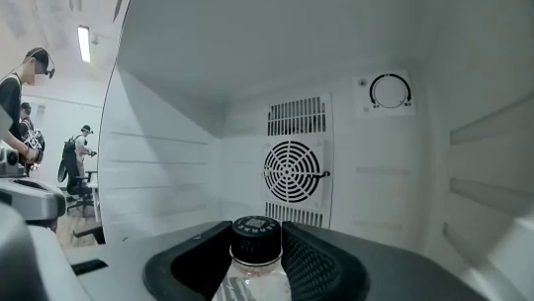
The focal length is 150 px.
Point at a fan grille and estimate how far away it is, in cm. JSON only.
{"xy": [293, 171], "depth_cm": 19.4}
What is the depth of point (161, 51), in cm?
14.4
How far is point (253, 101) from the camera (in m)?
0.26
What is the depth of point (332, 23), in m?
0.10
